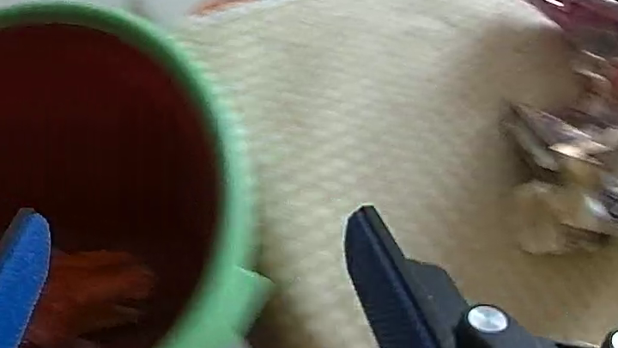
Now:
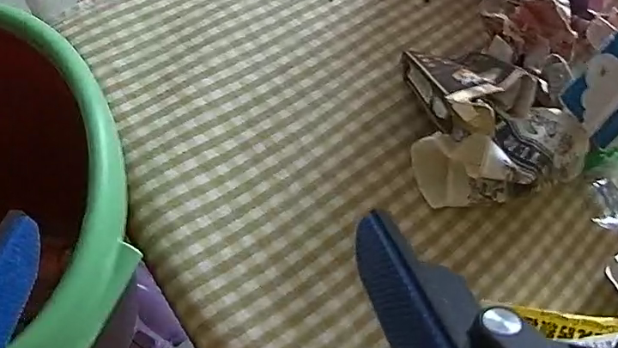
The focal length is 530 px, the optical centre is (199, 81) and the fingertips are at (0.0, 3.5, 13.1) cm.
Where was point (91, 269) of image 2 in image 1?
[221, 297]
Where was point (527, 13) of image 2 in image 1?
out of view
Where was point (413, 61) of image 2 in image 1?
[518, 112]
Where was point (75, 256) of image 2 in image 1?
[201, 279]
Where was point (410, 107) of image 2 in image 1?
[513, 155]
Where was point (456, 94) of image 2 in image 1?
[561, 147]
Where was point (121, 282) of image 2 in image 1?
[252, 311]
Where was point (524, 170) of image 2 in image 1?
[614, 223]
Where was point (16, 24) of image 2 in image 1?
[130, 32]
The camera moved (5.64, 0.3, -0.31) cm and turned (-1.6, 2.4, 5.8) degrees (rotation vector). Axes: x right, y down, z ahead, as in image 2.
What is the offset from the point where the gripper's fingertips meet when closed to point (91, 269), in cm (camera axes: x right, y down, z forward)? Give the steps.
In image 1: (221, 297)
Lens distortion: too large to triangulate
Estimated depth ~ 21.5 cm
Right of the camera ~ -4.6 cm
Down from the camera ~ 8.1 cm
Offset = (right, down, depth) - fingertips = (-4.6, 8.1, 21.5) - (0.0, 3.5, 13.1) = (-4.6, 4.6, 8.4) cm
If I closed now, would that point be between the fingertips? no
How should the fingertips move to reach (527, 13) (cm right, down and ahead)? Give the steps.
In image 1: out of view, so can't triangulate
Estimated depth ~ 26.6 cm
Right of the camera ~ 19.3 cm
Down from the camera ~ -4.0 cm
Offset = (right, down, depth) - fingertips = (19.3, -4.0, 26.6) - (0.0, 3.5, 13.1) = (19.3, -7.5, 13.5) cm
If I closed now, would that point be between the fingertips? no
